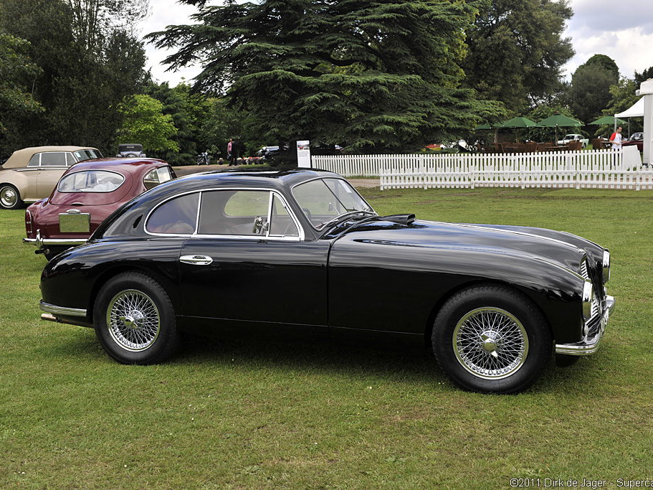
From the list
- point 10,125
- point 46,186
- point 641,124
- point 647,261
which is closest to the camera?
point 647,261

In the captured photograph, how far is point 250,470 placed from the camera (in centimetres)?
353

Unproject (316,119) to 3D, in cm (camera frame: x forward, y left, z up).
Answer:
(3334, 51, 634)

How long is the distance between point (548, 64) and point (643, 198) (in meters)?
46.2

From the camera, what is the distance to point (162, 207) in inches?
217

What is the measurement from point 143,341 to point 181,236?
0.92 metres

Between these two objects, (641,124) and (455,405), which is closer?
(455,405)

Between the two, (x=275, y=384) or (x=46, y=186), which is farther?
(x=46, y=186)

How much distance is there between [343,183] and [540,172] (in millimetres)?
17896

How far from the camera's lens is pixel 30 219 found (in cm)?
987

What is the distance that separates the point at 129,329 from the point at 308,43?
2960 cm

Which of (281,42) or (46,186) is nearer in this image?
(46,186)

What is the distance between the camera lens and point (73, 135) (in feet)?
104

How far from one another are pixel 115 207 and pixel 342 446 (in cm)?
711

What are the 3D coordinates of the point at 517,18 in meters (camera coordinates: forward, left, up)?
(53.72, -15.46, 18.37)

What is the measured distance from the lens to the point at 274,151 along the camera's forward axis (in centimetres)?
3971

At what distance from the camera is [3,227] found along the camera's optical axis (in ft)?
49.8

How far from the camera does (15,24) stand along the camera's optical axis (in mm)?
31129

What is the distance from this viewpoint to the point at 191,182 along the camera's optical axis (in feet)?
18.1

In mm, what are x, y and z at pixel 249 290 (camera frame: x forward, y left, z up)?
(4989, 586, -342)

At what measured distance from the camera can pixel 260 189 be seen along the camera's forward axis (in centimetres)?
525

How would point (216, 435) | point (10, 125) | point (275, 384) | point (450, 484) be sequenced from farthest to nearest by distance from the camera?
1. point (10, 125)
2. point (275, 384)
3. point (216, 435)
4. point (450, 484)

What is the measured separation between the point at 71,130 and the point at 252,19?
35.4 ft
